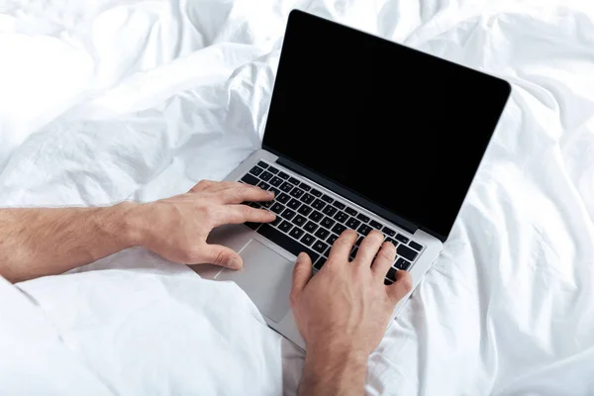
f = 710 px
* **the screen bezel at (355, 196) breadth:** 288mm
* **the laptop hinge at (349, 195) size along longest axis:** 209mm
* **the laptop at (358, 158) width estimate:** 295mm
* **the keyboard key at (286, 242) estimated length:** 85mm
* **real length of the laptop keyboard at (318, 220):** 252mm
